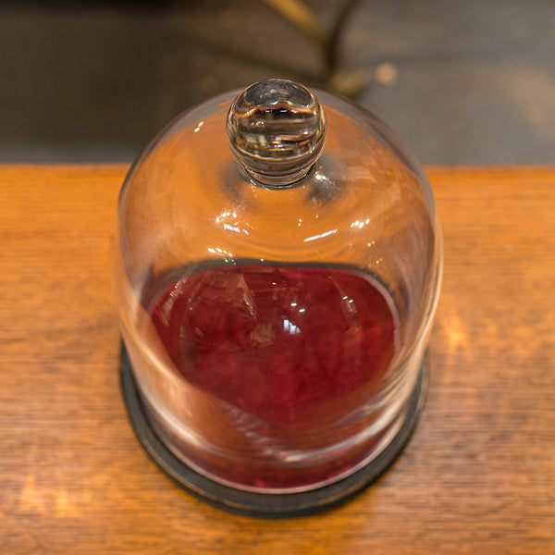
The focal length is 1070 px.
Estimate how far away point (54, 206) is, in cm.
62.4
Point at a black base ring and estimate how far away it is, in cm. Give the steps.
Location: (265, 499)
Edge pixels: (143, 447), (382, 472)
Apparent size = sqrt((382 - 143)^2 + (472 - 447)^2) = 240 px
Physical size: about 11.9 cm
Distance from the camera = focal length * physical size / apparent size = 1070 * 11.9 / 240 = 53.1 cm
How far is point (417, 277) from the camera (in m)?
0.504
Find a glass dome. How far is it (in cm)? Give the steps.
Location: (277, 285)
Edge pixels: (275, 493), (277, 80)
Apparent size = sqrt((277 - 275)^2 + (493 - 80)^2) = 413 px
Physical size: about 19.3 cm
Distance from the camera = focal length * physical size / apparent size = 1070 * 19.3 / 413 = 50.0 cm
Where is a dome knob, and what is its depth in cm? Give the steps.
Location: (276, 131)
Edge pixels: (273, 79), (279, 186)
Apparent size = sqrt((279 - 273)^2 + (186 - 79)^2) = 107 px
Physical size: about 4.5 cm
Distance from the camera = focal length * physical size / apparent size = 1070 * 4.5 / 107 = 45.0 cm
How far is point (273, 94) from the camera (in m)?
0.451
